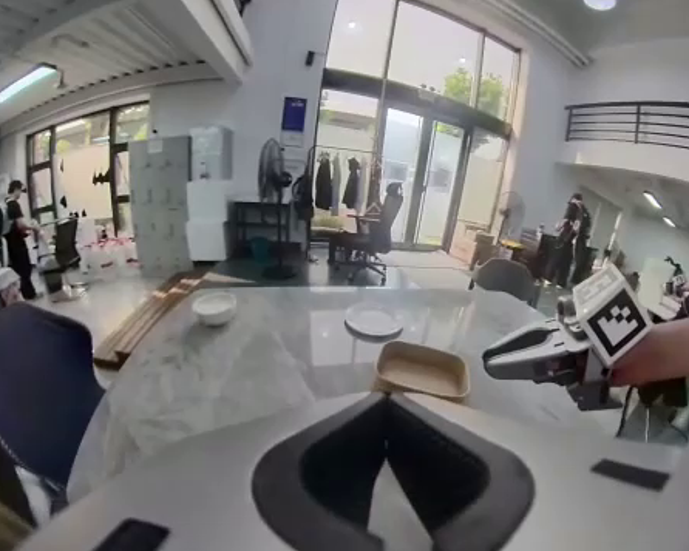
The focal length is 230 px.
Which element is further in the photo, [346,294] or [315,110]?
[315,110]

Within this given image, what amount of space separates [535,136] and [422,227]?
8.996 feet

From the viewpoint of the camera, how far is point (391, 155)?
336.1cm

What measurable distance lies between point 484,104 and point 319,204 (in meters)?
3.345

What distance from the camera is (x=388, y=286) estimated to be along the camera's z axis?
257.4cm

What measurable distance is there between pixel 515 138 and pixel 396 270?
3258mm

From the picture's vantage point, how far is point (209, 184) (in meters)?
2.542

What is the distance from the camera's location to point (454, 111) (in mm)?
3070

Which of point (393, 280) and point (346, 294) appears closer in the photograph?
point (346, 294)

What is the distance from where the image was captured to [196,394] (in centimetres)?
34.2

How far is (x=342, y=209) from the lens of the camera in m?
3.245

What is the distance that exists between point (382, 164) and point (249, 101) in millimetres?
2035

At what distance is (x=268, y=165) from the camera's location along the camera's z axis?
2.173m

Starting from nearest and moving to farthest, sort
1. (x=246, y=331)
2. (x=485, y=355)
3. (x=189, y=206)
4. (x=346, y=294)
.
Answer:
1. (x=485, y=355)
2. (x=246, y=331)
3. (x=346, y=294)
4. (x=189, y=206)

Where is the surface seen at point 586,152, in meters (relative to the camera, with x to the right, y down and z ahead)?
(4.159, -2.294, 2.548)

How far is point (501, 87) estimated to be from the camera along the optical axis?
2928mm

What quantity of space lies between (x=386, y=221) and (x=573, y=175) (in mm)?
4496

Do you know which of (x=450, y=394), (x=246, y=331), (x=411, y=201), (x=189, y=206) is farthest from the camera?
(x=411, y=201)

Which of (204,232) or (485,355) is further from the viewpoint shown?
(204,232)

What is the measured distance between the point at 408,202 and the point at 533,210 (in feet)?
8.098

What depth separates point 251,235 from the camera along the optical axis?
3.176 meters

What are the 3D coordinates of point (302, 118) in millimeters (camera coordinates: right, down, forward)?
(-611, -2068, 2790)

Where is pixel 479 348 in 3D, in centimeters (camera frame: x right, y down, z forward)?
(32.4, 17.8, 49.2)
